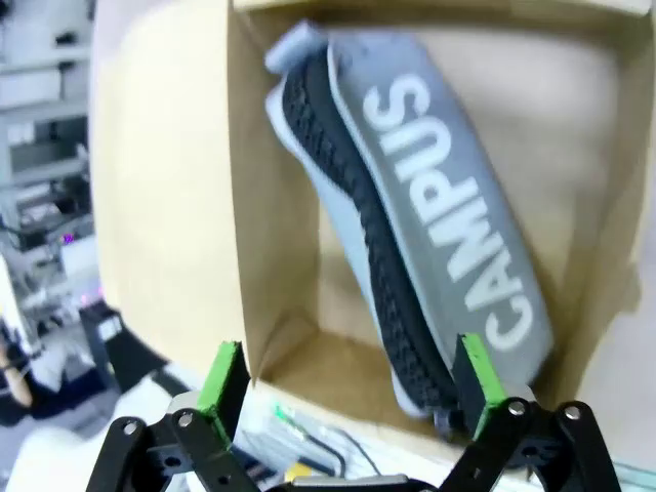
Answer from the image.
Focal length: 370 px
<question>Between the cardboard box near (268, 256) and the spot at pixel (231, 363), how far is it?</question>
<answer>around 10.4 cm</answer>
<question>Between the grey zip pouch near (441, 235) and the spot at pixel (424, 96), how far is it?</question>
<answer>around 7.1 cm</answer>
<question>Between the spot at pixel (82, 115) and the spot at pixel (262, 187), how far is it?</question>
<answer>around 186.3 cm</answer>
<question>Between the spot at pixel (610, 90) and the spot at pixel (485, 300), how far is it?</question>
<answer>around 13.6 cm</answer>
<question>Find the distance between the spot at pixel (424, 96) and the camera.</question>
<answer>around 17.5 cm</answer>
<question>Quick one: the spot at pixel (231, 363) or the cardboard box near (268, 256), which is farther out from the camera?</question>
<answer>the cardboard box near (268, 256)</answer>
